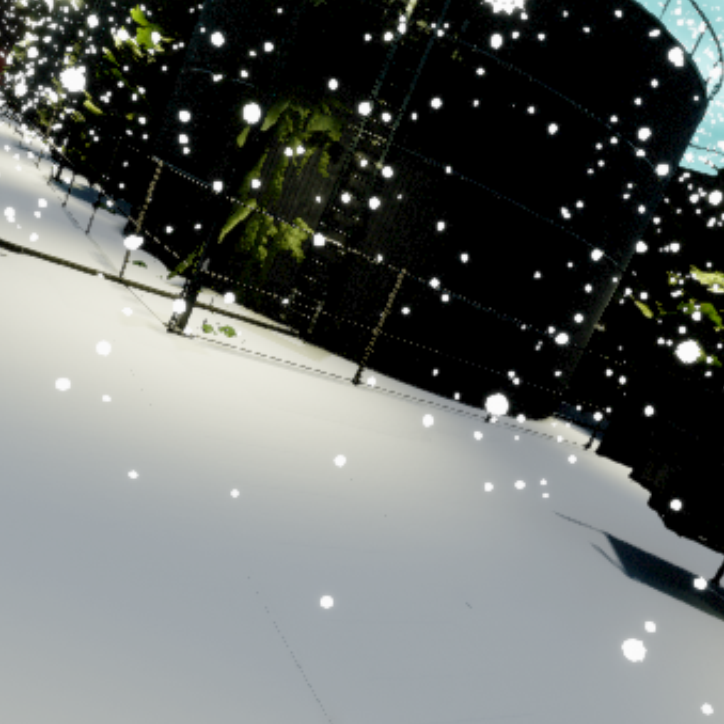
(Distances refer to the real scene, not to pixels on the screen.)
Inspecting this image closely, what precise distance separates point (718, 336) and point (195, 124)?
22.2 m

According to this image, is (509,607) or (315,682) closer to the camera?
(315,682)

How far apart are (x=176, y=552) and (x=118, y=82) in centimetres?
2809

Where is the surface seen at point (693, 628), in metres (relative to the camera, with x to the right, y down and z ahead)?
(5.48, 4.43, 10.99)

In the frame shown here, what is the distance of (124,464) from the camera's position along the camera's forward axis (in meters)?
8.31

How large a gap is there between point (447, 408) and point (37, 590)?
1482 centimetres

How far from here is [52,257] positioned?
1624 centimetres

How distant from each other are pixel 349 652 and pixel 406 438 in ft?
28.2

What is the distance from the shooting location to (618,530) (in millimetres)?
14979

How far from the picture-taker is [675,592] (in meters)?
12.5

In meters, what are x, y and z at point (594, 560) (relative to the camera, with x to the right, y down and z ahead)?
(4.27, 3.65, 12.26)

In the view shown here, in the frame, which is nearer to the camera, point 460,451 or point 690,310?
point 460,451

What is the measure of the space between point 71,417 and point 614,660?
7.72 metres

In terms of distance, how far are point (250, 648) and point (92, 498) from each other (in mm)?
2530

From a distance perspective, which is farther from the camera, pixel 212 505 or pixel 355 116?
pixel 355 116

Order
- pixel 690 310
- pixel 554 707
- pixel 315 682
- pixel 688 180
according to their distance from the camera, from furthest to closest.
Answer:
pixel 688 180
pixel 690 310
pixel 554 707
pixel 315 682

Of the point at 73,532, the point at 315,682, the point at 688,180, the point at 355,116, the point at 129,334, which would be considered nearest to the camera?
the point at 315,682

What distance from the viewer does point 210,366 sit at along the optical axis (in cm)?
1361

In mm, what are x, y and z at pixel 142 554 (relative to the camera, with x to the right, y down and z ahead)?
(-2136, 1886, 6655)

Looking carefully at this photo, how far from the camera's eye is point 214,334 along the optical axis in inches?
625

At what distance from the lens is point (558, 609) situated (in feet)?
31.1

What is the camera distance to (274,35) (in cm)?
2007

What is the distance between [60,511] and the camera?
680 centimetres
